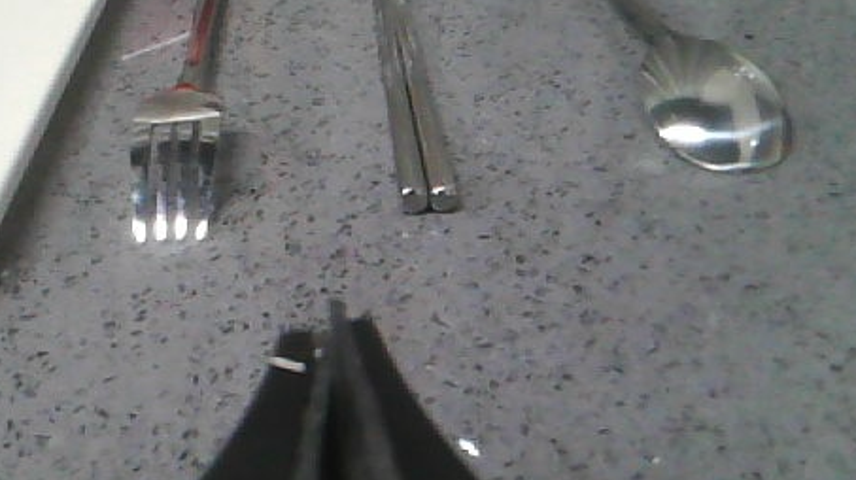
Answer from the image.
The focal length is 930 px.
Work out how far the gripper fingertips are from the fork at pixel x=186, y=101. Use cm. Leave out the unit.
14.4
